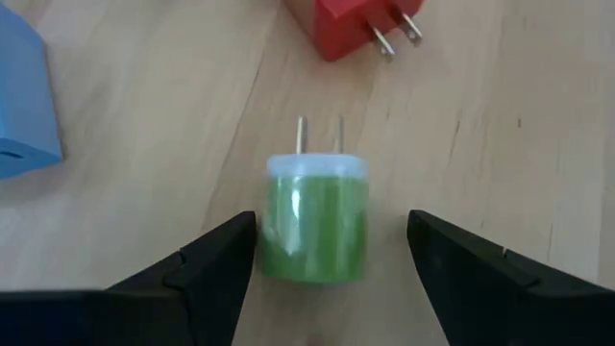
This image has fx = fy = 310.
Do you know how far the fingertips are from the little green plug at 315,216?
About 0.9 in
